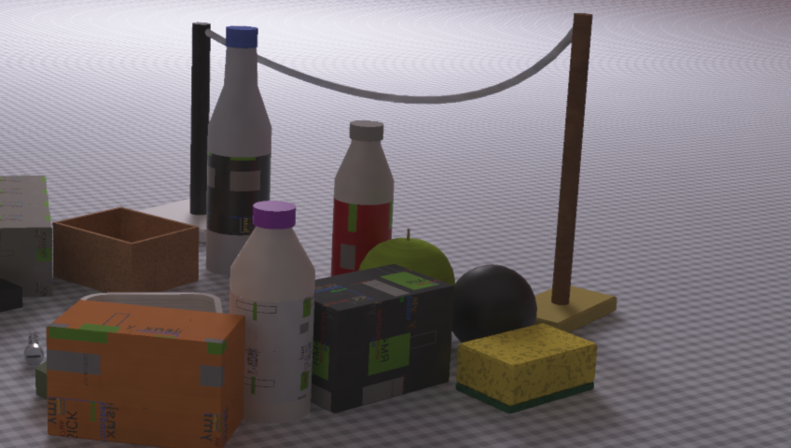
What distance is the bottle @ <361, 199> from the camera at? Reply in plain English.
I'd estimate 1.25 metres.
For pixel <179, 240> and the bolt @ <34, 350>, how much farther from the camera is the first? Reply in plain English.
Pixel <179, 240> sits 0.20 metres further back.
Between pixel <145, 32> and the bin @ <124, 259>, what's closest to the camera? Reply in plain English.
Going with the bin @ <124, 259>.
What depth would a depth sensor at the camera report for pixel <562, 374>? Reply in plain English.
It's roughly 1.09 metres from the lens.
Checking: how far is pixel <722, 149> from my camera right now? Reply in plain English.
Somewhere near 2.08 metres.
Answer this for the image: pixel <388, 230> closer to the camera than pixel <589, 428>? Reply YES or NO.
NO
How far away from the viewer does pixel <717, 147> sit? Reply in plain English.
It's roughly 2.09 metres from the lens.
